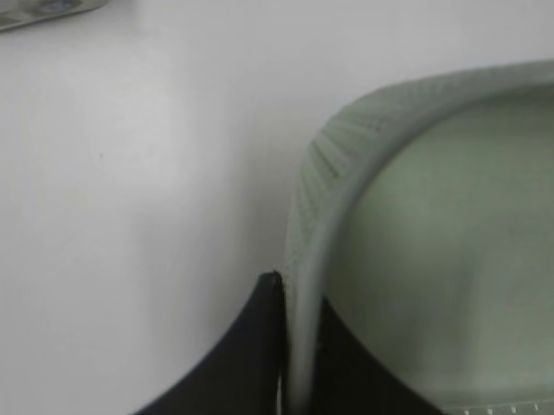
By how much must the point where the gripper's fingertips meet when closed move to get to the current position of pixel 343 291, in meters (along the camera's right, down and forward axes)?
(0.025, 0.009, 0.056)

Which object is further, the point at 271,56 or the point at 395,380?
the point at 271,56

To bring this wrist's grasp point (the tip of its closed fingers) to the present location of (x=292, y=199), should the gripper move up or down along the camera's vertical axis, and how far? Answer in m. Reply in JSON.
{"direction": "up", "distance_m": 0.029}

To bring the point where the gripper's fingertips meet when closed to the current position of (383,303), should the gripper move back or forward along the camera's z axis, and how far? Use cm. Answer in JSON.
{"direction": "forward", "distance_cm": 6.0}

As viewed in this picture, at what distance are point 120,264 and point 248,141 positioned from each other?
0.092 metres

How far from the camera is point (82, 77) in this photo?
0.673ft

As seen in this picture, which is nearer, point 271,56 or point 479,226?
point 479,226

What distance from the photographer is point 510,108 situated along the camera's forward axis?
6.85 inches

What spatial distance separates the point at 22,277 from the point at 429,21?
24.4 cm

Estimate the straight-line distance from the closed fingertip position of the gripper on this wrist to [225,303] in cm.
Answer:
11.9

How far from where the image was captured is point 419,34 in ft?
0.734

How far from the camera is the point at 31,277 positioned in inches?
8.47

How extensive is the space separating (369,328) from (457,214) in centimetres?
6.0

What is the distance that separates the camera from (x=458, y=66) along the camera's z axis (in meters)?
0.228

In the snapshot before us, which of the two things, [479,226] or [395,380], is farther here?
[479,226]

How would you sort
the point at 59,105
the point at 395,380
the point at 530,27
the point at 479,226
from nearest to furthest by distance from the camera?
the point at 395,380
the point at 479,226
the point at 59,105
the point at 530,27

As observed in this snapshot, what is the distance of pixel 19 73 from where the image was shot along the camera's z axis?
0.201m

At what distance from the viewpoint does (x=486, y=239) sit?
18.2 cm

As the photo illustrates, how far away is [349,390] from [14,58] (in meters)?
0.211

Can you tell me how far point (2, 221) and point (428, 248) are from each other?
0.200m

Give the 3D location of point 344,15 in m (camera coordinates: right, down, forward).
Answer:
(0.035, -0.091, 0.219)

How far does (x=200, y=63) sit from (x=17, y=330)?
16.4cm

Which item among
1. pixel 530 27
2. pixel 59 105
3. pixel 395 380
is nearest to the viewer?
pixel 395 380

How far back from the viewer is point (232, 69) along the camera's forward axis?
21.4 centimetres

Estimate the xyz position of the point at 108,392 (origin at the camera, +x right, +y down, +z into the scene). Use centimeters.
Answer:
(-9.0, 10.6, 22.9)

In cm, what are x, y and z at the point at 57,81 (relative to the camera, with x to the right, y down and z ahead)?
(-10.4, -5.3, 20.4)

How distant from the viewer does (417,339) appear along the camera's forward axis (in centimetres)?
18.6
